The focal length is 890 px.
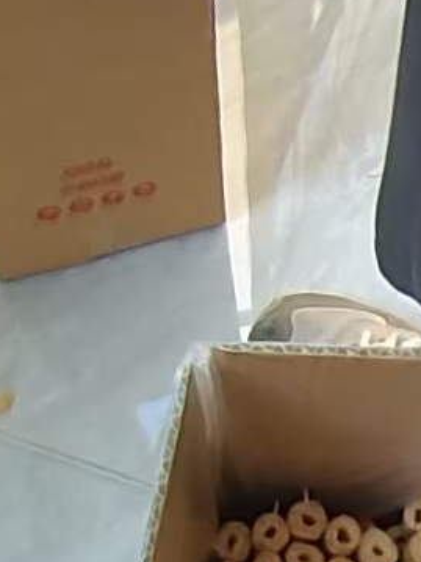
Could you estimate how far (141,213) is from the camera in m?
0.678

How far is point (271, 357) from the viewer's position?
337mm

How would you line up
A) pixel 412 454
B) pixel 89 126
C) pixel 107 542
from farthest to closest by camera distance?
pixel 107 542 > pixel 89 126 > pixel 412 454

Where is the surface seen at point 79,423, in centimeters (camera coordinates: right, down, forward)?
(-9.7, 10.3, 67.3)

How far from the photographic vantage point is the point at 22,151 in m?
0.573

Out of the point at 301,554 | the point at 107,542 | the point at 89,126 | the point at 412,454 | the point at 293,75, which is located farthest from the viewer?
the point at 293,75

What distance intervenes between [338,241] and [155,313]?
0.160 metres

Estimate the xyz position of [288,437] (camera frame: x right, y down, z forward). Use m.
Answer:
(0.035, 0.070, 0.413)

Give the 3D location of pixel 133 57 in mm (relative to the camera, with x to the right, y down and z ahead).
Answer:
(-46, -133, 518)

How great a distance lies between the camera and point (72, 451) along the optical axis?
0.664 meters

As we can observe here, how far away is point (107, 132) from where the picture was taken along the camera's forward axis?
0.584 m

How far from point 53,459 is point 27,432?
2.9 cm

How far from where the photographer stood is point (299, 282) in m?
0.715

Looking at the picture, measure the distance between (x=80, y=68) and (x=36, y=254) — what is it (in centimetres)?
21.3

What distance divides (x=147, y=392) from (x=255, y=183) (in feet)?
0.696

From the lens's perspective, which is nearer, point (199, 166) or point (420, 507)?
point (420, 507)

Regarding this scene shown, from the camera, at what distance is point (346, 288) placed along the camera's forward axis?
0.706 m

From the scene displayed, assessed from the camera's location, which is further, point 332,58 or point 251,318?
point 332,58

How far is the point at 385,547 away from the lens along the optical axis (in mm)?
465

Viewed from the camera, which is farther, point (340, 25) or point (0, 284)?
point (340, 25)

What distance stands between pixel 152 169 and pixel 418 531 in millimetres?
308

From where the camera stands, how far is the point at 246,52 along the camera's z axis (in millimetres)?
828

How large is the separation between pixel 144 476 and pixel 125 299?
0.134 meters
